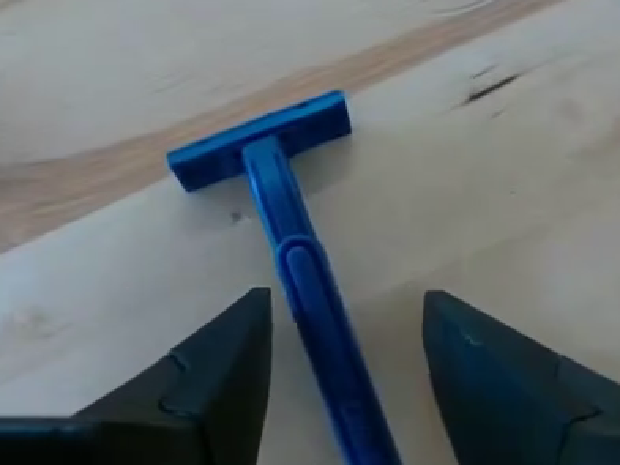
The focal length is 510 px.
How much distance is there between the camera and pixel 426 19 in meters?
0.114

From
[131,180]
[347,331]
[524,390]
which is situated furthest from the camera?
[131,180]

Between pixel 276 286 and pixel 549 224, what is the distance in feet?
0.193

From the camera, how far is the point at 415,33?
11.4cm

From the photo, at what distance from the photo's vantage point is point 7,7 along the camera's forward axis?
121 millimetres

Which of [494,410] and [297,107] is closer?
[494,410]

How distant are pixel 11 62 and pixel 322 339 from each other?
0.098m

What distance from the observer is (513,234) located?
0.353 ft

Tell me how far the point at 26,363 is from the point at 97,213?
3.7cm

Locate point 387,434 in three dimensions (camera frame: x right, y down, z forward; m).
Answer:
(0.014, 0.037, 0.094)

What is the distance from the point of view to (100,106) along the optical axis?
0.383 feet

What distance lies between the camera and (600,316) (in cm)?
10.5

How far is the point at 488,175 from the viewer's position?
0.359ft

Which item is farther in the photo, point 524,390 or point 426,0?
point 426,0

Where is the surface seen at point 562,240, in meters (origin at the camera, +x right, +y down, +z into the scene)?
(0.052, 0.002, 0.107)

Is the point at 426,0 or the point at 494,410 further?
the point at 426,0

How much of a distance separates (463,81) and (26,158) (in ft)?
0.330

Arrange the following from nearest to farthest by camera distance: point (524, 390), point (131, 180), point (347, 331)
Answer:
point (524, 390) → point (347, 331) → point (131, 180)

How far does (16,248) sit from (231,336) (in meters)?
0.064

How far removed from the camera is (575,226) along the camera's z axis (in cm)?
10.7

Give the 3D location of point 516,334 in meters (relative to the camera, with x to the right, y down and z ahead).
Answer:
(0.033, 0.017, 0.083)

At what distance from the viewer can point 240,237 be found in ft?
0.365

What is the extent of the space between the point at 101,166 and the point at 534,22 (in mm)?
101
